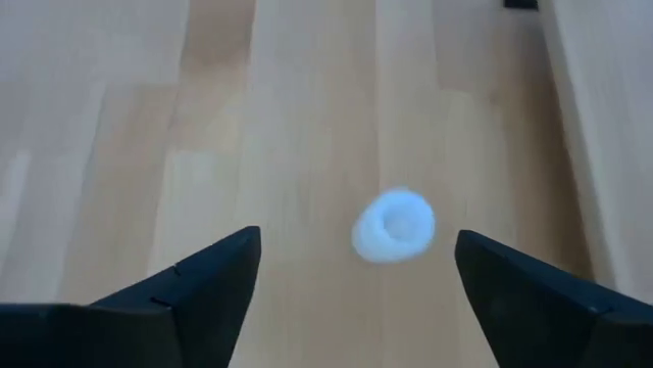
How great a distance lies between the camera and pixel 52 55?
0.744ft

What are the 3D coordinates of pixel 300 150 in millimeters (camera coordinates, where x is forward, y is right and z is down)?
(224, -20, -24)

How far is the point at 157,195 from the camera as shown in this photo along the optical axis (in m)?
0.208

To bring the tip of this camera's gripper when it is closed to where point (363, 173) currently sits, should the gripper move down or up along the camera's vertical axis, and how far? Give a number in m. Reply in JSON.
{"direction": "up", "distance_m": 0.028}

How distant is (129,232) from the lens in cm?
20.1

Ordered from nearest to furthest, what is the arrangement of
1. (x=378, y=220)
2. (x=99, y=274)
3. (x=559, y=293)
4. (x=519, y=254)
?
1. (x=559, y=293)
2. (x=519, y=254)
3. (x=378, y=220)
4. (x=99, y=274)

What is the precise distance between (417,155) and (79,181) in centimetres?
22.2

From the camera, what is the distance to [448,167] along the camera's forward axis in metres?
0.230

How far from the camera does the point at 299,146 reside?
0.225 m

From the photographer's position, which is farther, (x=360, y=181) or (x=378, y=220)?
(x=360, y=181)

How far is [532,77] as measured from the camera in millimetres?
256

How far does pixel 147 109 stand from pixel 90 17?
0.088m

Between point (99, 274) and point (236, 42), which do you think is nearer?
point (99, 274)

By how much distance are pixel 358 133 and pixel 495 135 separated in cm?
10.1

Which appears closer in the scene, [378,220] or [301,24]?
[378,220]

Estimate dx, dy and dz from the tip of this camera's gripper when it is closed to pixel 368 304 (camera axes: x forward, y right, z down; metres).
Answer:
(0.092, 0.014, 0.053)

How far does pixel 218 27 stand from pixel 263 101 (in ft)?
0.232

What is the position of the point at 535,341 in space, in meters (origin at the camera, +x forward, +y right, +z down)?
(0.071, 0.045, 0.034)

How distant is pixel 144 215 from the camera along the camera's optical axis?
204 millimetres

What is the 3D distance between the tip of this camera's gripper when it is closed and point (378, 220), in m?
0.047

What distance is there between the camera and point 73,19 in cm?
23.5

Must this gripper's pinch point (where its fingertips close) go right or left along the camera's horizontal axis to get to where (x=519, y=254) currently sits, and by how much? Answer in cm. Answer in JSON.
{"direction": "right", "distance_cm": 3.9}

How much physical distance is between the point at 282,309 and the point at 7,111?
0.219 m

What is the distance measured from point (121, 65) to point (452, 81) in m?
0.240

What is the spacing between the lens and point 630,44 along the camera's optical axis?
215 mm

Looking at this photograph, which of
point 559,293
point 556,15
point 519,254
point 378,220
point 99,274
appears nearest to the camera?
point 559,293

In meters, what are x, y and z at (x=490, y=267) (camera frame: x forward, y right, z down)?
(0.086, 0.042, 0.021)
